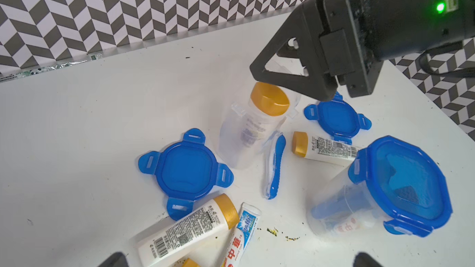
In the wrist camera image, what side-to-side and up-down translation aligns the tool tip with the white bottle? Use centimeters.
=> Right by 4.3cm, up by 0.6cm.
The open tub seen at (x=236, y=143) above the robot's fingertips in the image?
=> Yes.
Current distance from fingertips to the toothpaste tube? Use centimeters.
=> About 20.6cm.
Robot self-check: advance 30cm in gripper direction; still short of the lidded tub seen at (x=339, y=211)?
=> No.
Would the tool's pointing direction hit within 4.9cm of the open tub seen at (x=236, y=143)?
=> No.
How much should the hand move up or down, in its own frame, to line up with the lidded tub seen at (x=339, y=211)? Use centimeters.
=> Down by 10.7cm.
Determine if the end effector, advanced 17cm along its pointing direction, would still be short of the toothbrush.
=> Yes.
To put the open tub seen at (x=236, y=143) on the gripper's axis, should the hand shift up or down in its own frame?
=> Down.
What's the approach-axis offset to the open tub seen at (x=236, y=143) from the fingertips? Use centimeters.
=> About 19.6cm.
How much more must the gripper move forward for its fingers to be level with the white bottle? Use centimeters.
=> About 16.5cm.
